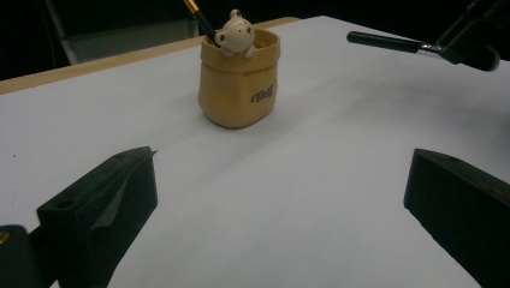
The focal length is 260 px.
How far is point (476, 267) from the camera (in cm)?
6.7
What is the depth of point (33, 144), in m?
0.236
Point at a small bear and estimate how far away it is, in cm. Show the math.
Position in the image: (235, 39)
Endpoints: (217, 33), (254, 33)
Size in the image = 254 - 217 = 37 px
Physical size ≈ 3.0 cm
Distance = focal length × physical size / size in the image = 260 × 3.0 / 37 = 21.1 cm
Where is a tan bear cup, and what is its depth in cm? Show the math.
Position in the image: (238, 89)
Endpoints: (201, 76), (276, 80)
Size in the image = √((276 - 201)² + (80 - 76)²) = 75 px
Physical size ≈ 7.4 cm
Distance = focal length × physical size / size in the image = 260 × 7.4 / 75 = 25.7 cm
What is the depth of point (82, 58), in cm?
143.9
